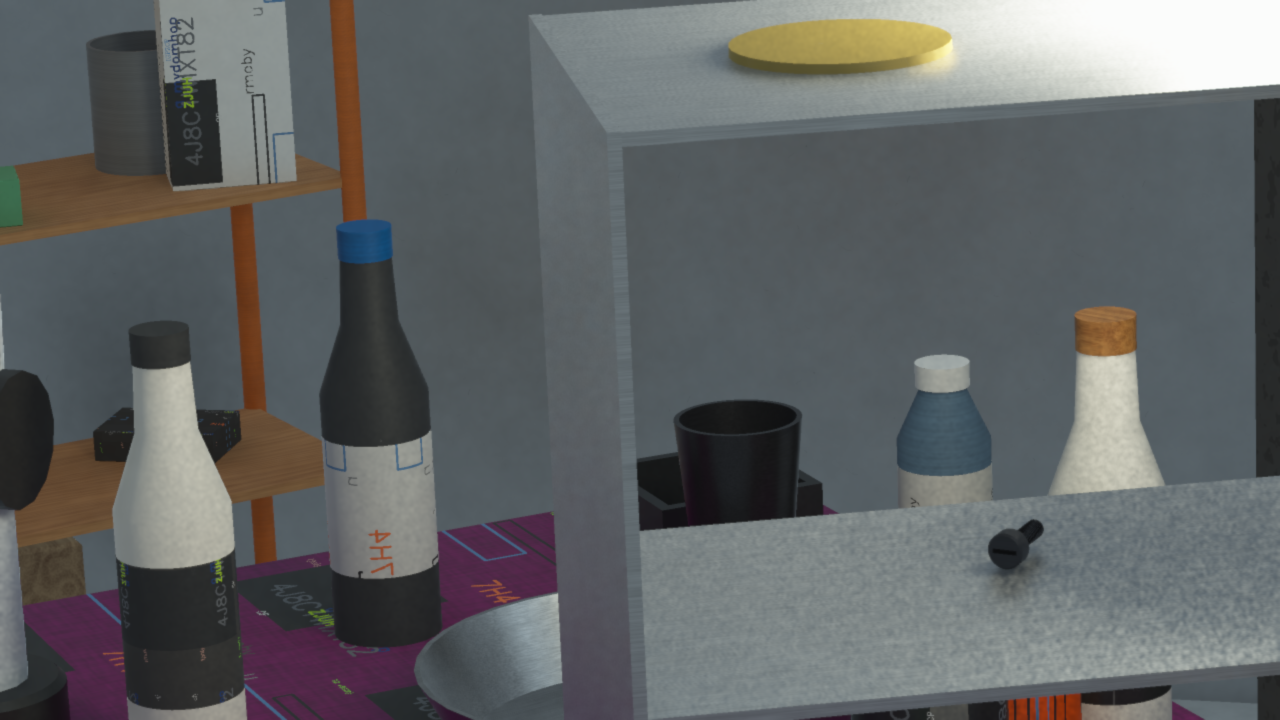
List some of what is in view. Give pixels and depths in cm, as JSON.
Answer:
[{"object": "bottle", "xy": [377, 458], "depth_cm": 237.9}, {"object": "coaster", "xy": [840, 46], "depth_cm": 167.4}]

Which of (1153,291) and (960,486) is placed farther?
(1153,291)

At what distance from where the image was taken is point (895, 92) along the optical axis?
160.9cm

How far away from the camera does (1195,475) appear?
4829 mm

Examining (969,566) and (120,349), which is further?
(120,349)

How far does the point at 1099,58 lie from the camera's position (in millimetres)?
1651

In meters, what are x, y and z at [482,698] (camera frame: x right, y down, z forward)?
(-0.082, 0.177, 2.289)

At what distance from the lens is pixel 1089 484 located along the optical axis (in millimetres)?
2133

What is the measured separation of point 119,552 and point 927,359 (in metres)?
0.473

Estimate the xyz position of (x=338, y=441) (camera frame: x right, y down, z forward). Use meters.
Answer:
(-0.164, 0.044, 2.384)

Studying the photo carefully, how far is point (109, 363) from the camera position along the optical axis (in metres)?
5.137

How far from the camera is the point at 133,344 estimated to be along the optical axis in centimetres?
217.8

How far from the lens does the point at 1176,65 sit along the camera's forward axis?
5.358ft

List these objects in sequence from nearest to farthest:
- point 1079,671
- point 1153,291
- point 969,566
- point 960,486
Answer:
point 1079,671
point 969,566
point 960,486
point 1153,291

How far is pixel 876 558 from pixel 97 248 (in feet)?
11.129

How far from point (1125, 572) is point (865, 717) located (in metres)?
0.304

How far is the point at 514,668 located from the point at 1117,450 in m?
0.370

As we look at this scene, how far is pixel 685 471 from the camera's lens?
2408 mm
